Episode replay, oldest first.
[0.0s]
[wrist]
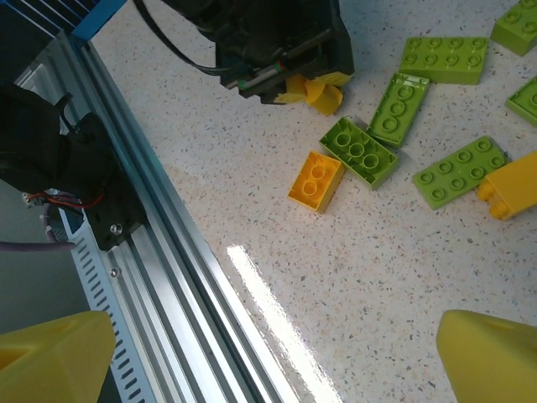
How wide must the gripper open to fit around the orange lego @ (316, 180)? 3.6cm
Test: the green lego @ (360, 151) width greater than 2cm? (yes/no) Yes
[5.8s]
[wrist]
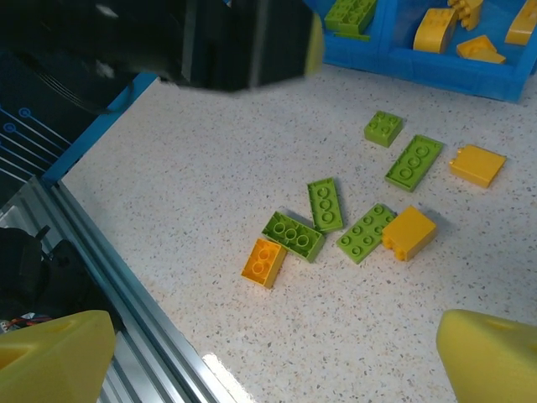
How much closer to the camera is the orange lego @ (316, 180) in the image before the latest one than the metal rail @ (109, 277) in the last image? 16.8cm
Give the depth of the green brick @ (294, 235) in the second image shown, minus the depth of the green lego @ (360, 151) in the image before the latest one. 7.8cm
